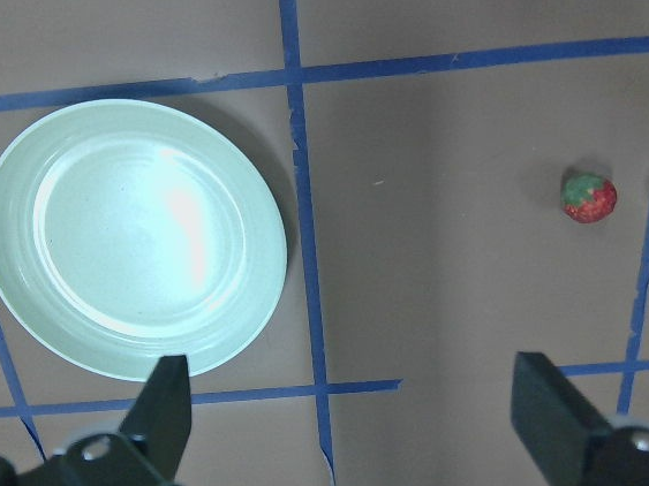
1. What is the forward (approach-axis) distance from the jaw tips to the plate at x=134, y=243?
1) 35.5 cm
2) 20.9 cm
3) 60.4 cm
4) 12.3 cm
2)
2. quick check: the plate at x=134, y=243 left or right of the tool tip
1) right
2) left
2)
